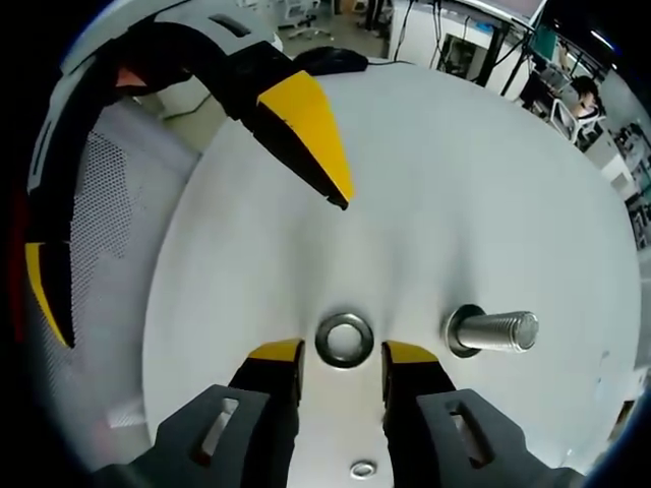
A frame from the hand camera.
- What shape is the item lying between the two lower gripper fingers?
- A round ring
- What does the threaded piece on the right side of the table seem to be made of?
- It seems to be made of shiny, silvery metal.
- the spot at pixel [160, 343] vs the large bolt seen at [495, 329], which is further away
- The spot at pixel [160, 343]
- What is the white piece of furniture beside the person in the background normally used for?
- Sitting on
